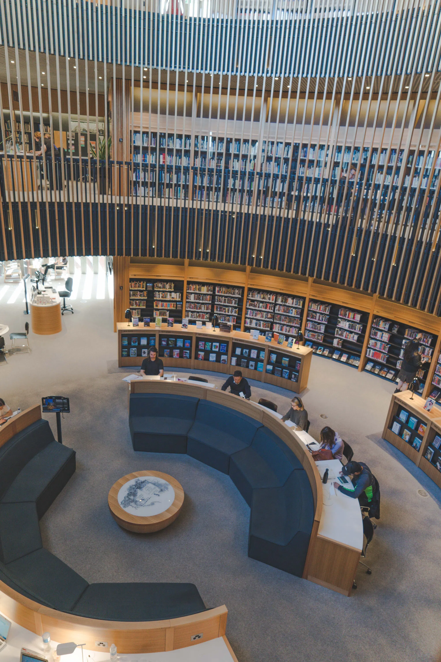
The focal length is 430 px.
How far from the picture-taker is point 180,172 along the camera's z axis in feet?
31.1

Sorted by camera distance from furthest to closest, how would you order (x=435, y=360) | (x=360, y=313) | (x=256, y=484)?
(x=360, y=313) > (x=435, y=360) > (x=256, y=484)

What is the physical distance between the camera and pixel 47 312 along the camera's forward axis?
11.1 meters

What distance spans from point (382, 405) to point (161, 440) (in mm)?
4866

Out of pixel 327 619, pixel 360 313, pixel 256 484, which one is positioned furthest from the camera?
pixel 360 313

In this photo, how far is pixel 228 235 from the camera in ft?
32.1

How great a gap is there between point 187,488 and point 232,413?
1.35 meters

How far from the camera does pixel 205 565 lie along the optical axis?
500cm

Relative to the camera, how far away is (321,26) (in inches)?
318

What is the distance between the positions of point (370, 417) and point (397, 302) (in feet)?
8.97

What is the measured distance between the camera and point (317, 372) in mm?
10172

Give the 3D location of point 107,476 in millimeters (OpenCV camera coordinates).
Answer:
(-1670, 2156, 6309)

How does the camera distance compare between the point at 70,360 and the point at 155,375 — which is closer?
the point at 155,375

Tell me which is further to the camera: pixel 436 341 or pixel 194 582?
pixel 436 341

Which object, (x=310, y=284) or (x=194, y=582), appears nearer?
(x=194, y=582)

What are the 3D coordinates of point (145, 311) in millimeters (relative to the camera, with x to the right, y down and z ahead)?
(-1991, -510, 11266)

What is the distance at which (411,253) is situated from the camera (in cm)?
791

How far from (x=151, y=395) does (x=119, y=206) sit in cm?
447

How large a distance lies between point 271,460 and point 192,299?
5901mm

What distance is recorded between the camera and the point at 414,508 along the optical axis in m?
6.21

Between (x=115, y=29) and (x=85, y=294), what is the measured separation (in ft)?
28.6

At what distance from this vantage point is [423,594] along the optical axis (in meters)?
4.86

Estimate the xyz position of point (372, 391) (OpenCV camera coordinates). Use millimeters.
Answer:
(3400, 1354, 9500)
